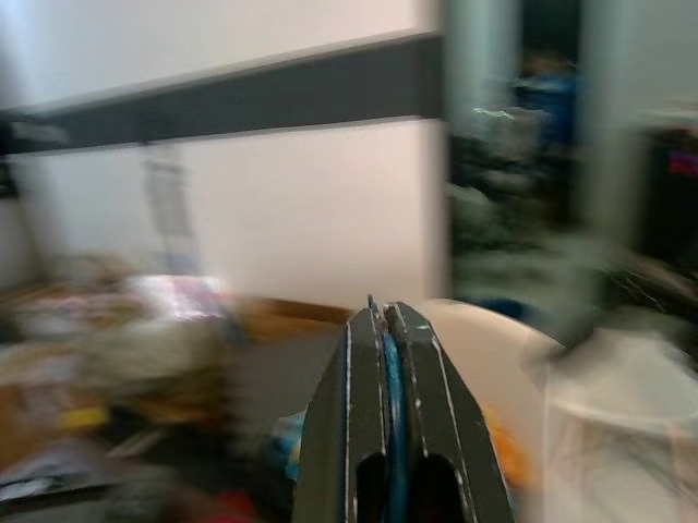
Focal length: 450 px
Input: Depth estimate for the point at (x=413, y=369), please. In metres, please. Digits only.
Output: 0.078
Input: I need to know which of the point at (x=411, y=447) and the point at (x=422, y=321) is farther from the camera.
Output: point at (x=422, y=321)
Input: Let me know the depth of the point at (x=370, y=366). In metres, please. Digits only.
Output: 0.081
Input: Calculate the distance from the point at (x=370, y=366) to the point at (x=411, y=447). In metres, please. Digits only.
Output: 0.017
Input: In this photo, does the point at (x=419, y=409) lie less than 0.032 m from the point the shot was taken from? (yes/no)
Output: no
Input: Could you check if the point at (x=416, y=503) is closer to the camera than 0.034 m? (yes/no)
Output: no
